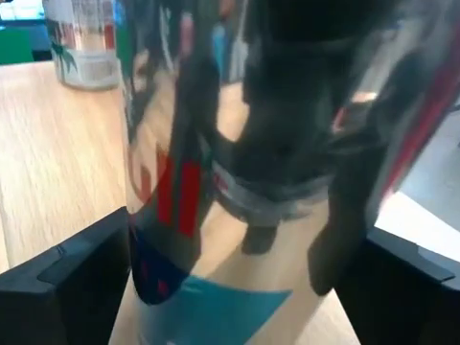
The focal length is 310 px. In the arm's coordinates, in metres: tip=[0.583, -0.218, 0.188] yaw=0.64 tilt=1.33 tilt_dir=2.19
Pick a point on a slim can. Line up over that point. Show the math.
Slim can: pixel (80, 24)
Where the gripper would land: (223, 279)
Offset right in the picture: about -0.098 m
Offset up in the picture: about 0.149 m
Picture right, in the arm's axes = (cos(yaw), sin(yaw)) = (cos(0.64), sin(0.64)) = (0.802, 0.597)
Picture up, in the arm's axes = (-sin(yaw), cos(yaw)) = (-0.597, 0.802)
Move = offset right * picture right + offset up * picture up = -0.098 * (0.802, 0.597) + 0.149 * (-0.597, 0.802) = (-0.168, 0.061) m
Target = tip + move = (0.583, -0.218) + (-0.168, 0.061) = (0.415, -0.157) m
Length of the move = sqrt((-0.168)^2 + 0.061^2) = 0.179 m
Lined up before moving (within 0.02 m)? 0.179 >= 0.02, so no
